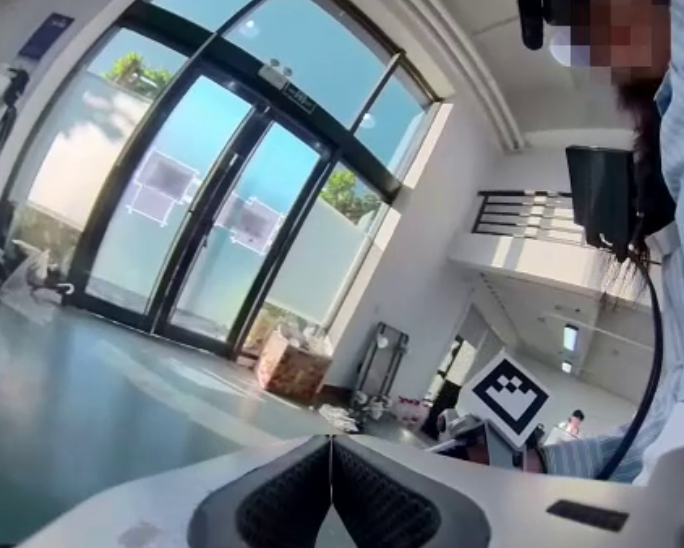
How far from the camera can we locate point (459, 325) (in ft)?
13.798

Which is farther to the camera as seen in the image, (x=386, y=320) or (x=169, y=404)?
(x=386, y=320)

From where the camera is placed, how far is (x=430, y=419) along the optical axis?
144.37 inches

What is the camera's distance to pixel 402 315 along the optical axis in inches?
128.35

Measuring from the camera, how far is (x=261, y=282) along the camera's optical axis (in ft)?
7.960

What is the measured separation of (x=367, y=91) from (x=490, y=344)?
619.3cm

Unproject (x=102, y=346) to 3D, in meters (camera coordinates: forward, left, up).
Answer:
(1.273, 1.735, -0.456)

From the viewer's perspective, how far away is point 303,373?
232.1cm

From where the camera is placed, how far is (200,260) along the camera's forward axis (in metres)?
2.082

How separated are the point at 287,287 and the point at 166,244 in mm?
1297

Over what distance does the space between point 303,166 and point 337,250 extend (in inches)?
40.06

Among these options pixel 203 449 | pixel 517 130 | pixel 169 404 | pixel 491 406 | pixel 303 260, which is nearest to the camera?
pixel 491 406

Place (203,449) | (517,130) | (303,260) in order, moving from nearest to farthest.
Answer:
1. (203,449)
2. (303,260)
3. (517,130)

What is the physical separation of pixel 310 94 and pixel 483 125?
118.83 inches

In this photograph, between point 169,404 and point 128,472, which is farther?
point 169,404

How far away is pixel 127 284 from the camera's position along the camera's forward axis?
1.732 metres

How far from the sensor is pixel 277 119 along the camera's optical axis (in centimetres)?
228.9

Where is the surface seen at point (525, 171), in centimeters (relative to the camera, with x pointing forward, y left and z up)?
(337.8, -291.0, 173.0)

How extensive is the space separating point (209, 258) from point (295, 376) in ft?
4.688

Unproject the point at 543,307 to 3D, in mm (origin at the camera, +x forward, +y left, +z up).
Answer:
(3653, -3567, -461)

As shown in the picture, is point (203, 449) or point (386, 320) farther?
point (386, 320)

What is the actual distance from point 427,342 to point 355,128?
3174mm

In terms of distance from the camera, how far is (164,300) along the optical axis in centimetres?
192.0
